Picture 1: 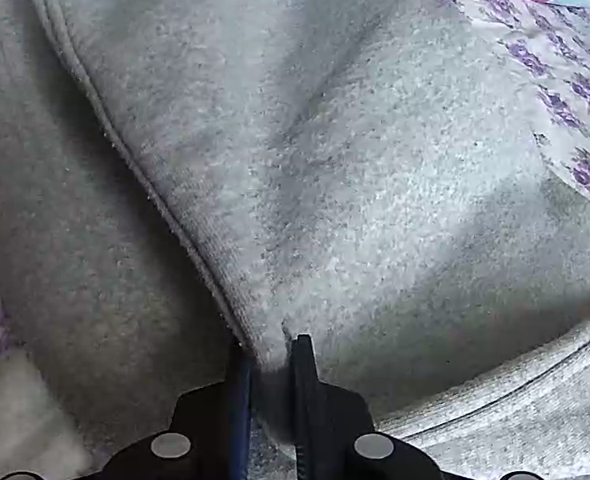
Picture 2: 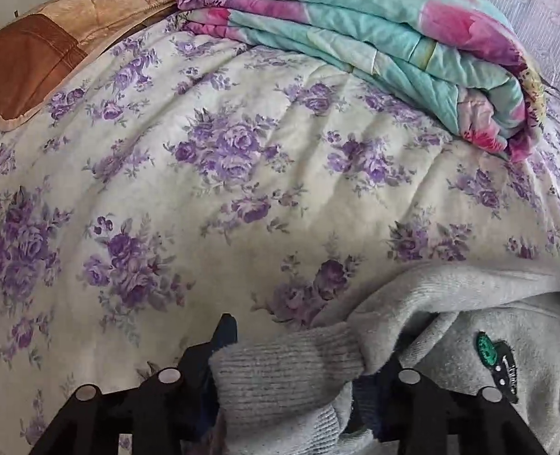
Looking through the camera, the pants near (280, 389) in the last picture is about 2.8 inches away.
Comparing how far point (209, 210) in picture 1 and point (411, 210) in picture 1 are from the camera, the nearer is point (209, 210) in picture 1.
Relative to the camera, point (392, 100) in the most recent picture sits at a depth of 9.1 inches.
